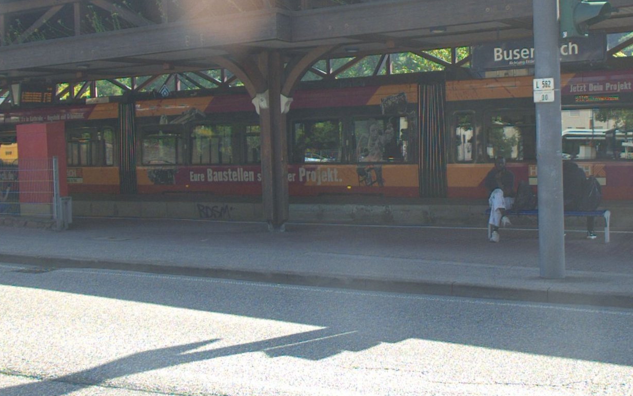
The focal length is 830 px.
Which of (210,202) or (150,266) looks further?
(210,202)

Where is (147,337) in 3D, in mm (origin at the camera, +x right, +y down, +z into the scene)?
(-1430, 1124, 7198)

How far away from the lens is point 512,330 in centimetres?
705

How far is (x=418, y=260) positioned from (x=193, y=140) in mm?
16503

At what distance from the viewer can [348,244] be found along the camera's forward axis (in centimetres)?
1284

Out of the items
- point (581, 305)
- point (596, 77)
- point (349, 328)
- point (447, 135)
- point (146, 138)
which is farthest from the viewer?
point (146, 138)

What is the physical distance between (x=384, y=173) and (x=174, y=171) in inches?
300

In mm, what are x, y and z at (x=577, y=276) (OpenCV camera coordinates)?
(2938, 842, 9266)

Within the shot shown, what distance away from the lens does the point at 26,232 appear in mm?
16047

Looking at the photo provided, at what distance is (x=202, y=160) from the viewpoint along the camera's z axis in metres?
28.2

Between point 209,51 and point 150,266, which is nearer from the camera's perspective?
point 150,266

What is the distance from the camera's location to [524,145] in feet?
75.0

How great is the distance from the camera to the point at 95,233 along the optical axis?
52.4ft

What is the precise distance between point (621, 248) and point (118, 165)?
19866 millimetres

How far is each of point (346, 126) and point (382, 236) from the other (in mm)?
9432

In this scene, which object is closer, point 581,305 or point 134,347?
point 134,347

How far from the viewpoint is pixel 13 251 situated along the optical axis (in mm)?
12710

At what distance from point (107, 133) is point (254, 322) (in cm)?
2173

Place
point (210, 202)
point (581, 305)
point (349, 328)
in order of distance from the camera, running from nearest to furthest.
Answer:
point (349, 328), point (581, 305), point (210, 202)

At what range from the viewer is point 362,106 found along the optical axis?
2272cm

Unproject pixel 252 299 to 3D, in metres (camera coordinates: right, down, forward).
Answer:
(-0.67, 1.03, 8.91)

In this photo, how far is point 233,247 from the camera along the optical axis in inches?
500

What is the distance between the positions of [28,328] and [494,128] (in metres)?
15.3
